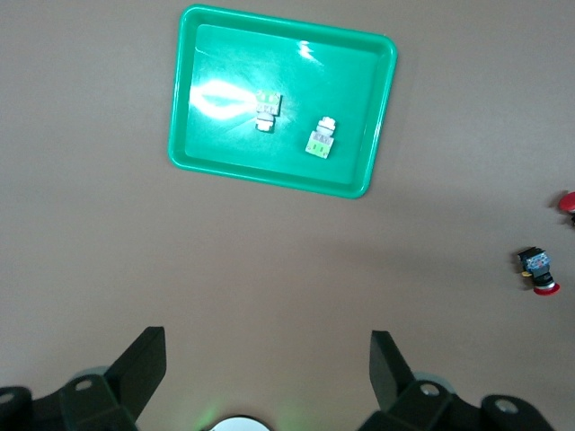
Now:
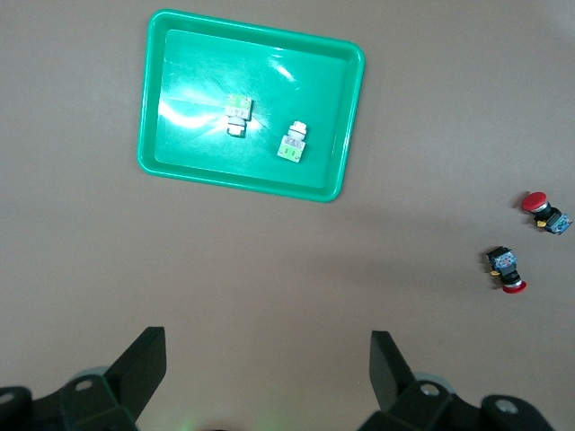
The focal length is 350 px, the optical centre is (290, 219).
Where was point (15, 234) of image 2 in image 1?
[55, 224]
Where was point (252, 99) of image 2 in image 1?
[281, 94]
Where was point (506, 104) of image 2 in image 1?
[546, 99]
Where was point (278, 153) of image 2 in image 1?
[307, 149]
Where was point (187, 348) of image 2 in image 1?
[213, 337]
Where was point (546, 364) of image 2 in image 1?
out of view
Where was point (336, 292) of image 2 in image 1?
[361, 288]
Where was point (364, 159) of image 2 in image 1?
[393, 155]
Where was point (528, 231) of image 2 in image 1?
[564, 232]
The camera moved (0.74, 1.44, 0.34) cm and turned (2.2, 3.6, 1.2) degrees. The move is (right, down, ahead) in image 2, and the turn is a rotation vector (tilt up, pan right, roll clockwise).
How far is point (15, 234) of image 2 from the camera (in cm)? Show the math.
Match in image 1: (55, 224)
Lens distortion: small
Corrected for the turn = (55, 224) rotated by (-2.2, -3.6, -1.2) degrees = (22, 243)
Shift in y = 243 - 234 = 9 px, too small to triangulate
Depth ≈ 60.1 cm
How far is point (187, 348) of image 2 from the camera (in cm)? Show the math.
Match in image 1: (213, 337)
Lens distortion: small
Corrected for the turn = (213, 337) rotated by (-2.2, -3.6, -1.2) degrees = (191, 356)
Shift in y = 356 - 348 = 8 px, too small to triangulate
Depth ≈ 65.0 cm
